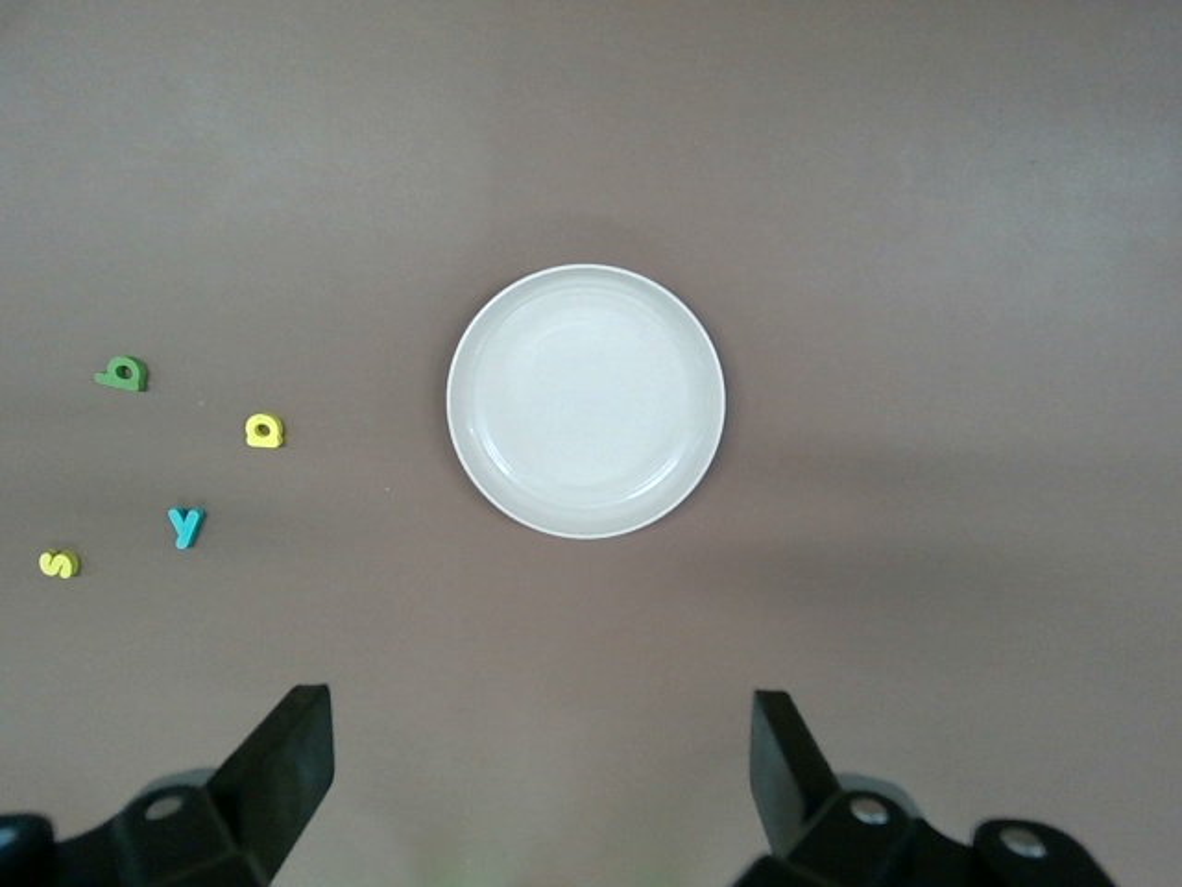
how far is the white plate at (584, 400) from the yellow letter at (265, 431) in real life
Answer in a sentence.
I'd say 0.243 m.
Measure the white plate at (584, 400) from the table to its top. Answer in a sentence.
It stands 0.018 m high.
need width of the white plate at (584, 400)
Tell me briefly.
0.196 m
